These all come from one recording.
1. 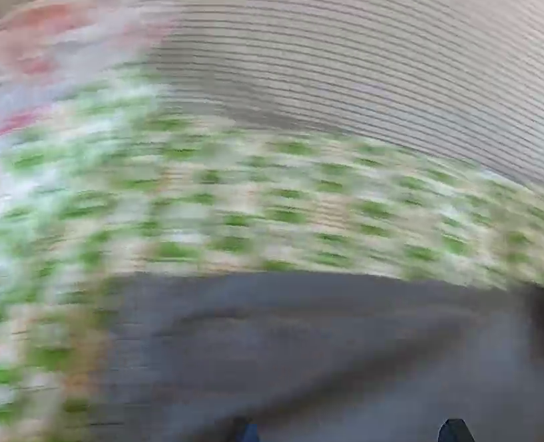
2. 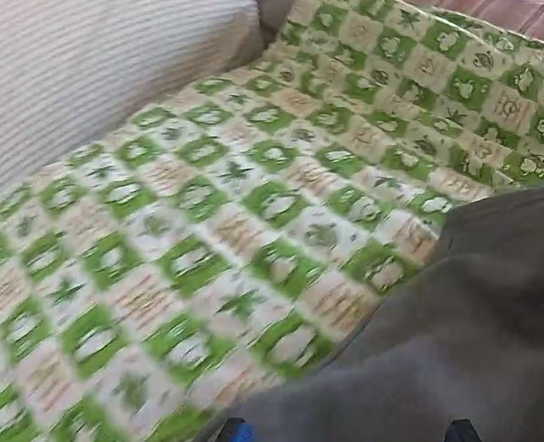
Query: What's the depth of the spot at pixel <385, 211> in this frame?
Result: 29.1 centimeters
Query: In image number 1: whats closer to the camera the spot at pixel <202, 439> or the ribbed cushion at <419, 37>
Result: the spot at pixel <202, 439>
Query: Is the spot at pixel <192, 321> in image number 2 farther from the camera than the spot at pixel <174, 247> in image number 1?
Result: no
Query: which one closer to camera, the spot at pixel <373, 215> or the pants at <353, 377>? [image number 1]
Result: the pants at <353, 377>
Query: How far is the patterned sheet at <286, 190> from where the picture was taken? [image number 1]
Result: 39.0 centimeters
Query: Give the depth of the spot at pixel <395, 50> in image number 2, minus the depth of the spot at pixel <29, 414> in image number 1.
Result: 18.1 centimeters
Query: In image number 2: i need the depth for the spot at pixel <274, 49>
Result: 48.4 centimeters
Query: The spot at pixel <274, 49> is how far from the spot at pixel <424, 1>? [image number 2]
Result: 19.5 centimeters
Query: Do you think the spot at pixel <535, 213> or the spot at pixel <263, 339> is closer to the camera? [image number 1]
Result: the spot at pixel <263, 339>
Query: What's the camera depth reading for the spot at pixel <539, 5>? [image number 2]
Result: 39.9 centimeters
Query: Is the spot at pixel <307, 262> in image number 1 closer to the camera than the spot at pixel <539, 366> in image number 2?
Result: no
